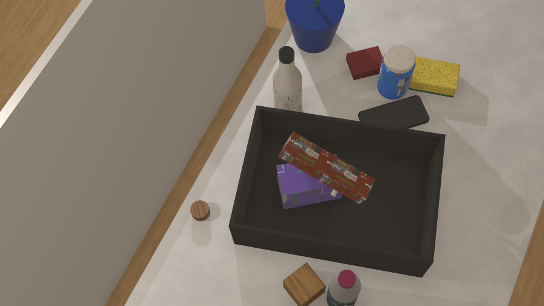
Camera distance of the surface at x=353, y=148, in m?
1.38m.
How far is the box @ x=326, y=168 from me, looking through this camera, in m?
1.21m.
Distance between the box @ x=326, y=168 and the cylinder @ x=200, y=210 please
In m, please.
0.29m.
distance from camera to the cylinder @ x=200, y=210, in m?
1.32m.
